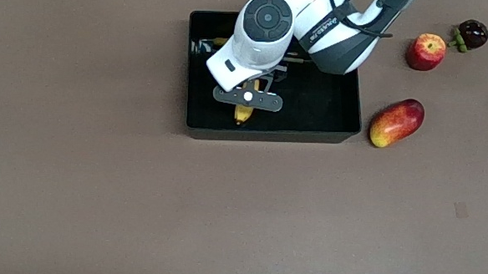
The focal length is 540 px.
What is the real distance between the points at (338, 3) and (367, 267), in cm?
50.9
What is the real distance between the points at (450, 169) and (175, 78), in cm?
58.0
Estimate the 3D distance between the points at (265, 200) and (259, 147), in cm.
10.5
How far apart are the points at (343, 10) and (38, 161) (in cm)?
64.9
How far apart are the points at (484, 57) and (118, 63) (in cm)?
77.2
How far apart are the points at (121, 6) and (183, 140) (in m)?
0.332
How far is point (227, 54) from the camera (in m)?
0.906
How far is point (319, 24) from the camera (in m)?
0.800
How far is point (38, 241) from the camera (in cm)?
102.6
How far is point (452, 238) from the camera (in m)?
1.032
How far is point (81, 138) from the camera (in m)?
1.092
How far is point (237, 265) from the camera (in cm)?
101.5
